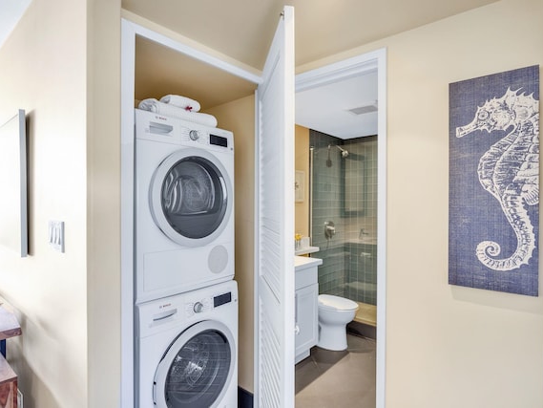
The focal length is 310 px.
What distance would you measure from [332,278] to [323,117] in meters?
1.97

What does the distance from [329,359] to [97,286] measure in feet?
7.69

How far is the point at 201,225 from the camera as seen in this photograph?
1710 millimetres

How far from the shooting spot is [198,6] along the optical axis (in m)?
1.34

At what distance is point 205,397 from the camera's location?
1737 millimetres

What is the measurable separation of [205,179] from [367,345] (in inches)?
99.8

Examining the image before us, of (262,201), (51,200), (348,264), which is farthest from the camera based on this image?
(348,264)

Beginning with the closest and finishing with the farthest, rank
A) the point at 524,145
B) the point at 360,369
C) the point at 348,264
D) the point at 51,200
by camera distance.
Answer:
the point at 524,145 < the point at 51,200 < the point at 360,369 < the point at 348,264

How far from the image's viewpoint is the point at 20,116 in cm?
164

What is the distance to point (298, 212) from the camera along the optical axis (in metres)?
3.37

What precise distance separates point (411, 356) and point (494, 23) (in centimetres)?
147

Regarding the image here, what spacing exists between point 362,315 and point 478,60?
9.80 ft

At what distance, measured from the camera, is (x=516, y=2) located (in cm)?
121

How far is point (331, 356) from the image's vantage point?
291 cm

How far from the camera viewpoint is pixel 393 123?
1.51 meters

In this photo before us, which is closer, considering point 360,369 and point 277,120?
point 277,120

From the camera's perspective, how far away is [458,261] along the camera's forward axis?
131cm

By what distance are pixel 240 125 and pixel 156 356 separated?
4.86 feet

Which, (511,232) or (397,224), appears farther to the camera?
(397,224)

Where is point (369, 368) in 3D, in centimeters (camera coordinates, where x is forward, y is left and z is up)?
(272, -86, -143)

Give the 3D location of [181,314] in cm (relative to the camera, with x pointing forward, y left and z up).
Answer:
(159, 46, -56)

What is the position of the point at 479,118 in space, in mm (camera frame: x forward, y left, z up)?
(1262, -843, 348)

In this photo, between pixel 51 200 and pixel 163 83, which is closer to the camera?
pixel 51 200
